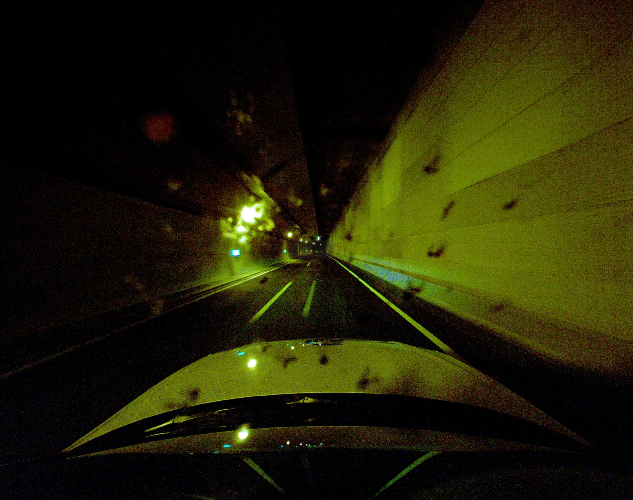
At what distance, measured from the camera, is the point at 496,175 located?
5166 mm

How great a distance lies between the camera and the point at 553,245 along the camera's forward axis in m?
3.90

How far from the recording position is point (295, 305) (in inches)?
256

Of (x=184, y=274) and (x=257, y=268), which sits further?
(x=257, y=268)

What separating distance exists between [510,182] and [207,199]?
10539 millimetres

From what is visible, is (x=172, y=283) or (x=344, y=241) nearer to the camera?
(x=172, y=283)

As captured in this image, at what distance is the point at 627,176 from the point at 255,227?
1781cm

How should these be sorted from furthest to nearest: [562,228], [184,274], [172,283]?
1. [184,274]
2. [172,283]
3. [562,228]

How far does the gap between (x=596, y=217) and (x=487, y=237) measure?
2.22 meters

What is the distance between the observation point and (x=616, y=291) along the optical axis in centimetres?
306

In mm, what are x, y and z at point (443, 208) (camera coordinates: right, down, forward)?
(3873, -1241, 7460)

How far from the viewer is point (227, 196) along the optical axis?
11909 millimetres

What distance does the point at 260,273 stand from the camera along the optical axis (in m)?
15.7

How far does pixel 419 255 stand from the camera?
9363mm

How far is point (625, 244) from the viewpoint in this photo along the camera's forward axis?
2.97m

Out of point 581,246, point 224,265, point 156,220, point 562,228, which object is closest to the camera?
point 581,246

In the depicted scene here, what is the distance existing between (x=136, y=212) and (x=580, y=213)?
9.96m

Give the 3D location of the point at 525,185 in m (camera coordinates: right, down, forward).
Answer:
(3.83, -1.16, 4.43)

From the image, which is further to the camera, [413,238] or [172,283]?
[413,238]

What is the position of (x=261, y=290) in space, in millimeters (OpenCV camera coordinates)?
(-2281, 1565, 9043)

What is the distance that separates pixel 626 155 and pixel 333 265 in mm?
19141

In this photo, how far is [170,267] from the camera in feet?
28.2

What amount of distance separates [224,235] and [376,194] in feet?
34.4
